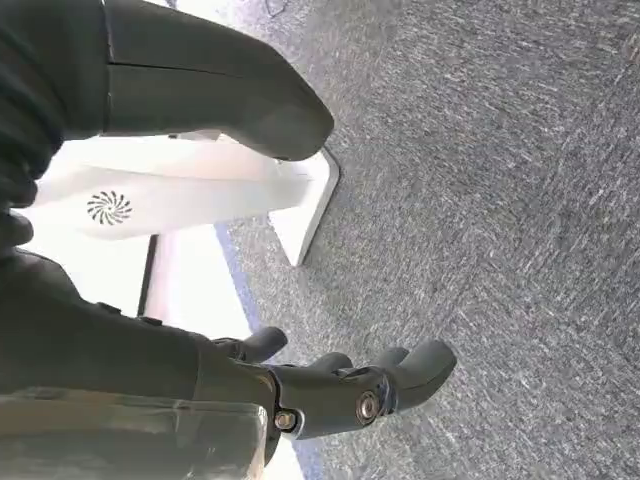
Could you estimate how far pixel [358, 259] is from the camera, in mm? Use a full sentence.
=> From the viewpoint of this photo, pixel [358, 259] is 869mm away.
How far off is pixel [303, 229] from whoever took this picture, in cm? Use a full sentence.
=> Seen from the camera, pixel [303, 229] lies at a depth of 102.8cm.
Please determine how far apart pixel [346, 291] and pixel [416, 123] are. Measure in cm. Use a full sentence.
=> The real-world distance between pixel [346, 291] and pixel [416, 123] is approximately 36.8cm.
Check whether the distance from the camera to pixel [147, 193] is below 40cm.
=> no
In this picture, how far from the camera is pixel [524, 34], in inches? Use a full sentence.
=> The z-distance from the camera to pixel [524, 34] is 22.1in.
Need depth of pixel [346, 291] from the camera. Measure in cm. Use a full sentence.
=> The camera sees pixel [346, 291] at a depth of 90.6cm.
